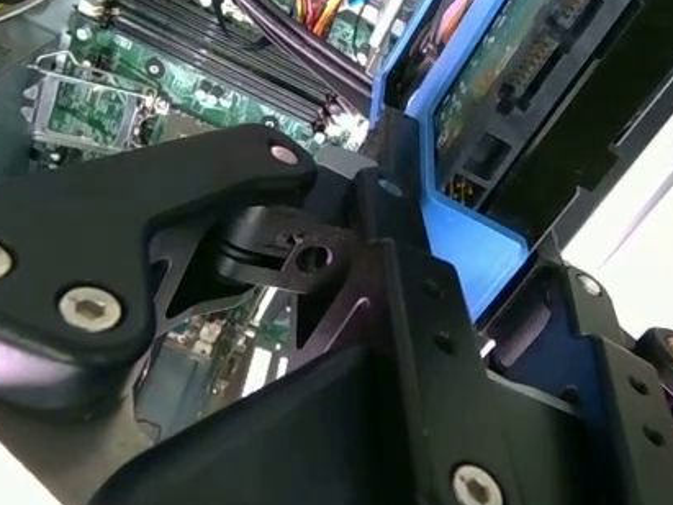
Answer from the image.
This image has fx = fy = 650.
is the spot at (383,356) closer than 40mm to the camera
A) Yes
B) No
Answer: B)
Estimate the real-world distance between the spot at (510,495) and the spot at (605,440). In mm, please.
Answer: 23mm.
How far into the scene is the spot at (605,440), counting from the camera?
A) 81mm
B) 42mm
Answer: A)
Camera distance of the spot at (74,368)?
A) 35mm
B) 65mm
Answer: B)
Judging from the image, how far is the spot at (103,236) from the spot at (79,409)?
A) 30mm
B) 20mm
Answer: B)
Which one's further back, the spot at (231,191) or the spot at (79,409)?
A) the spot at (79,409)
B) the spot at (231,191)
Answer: B)
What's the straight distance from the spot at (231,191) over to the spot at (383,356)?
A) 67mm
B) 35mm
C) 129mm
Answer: B)
